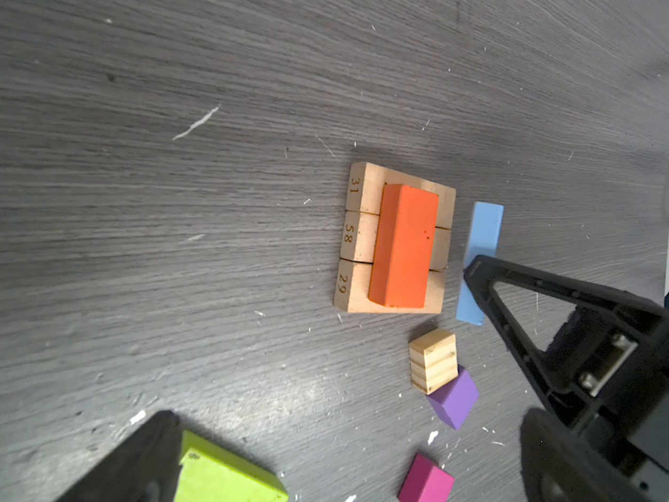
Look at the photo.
| the orange block at (x=406, y=226) measured width | 3.2 centimetres |
| distance the magenta cube at (x=427, y=485) to the purple cube at (x=453, y=400) | 5.2 centimetres |
| depth at the magenta cube at (x=427, y=485) | 23.2 centimetres |
